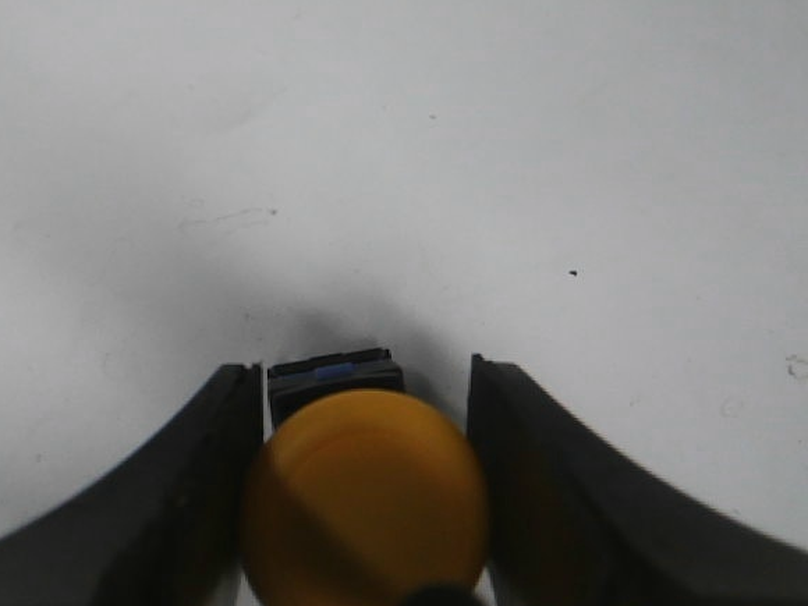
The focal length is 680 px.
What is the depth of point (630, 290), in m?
0.188
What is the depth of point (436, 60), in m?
0.185
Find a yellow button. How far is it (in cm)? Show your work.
Location: (367, 510)
Endpoints: (243, 504), (486, 504)
Size in the image = 486 − 243 = 243 px
Actual size ≈ 3.7 cm
Distance = focal length × actual size ÷ size in the image = 680 × 3.7 ÷ 243 = 10.4 cm
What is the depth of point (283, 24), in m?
0.181
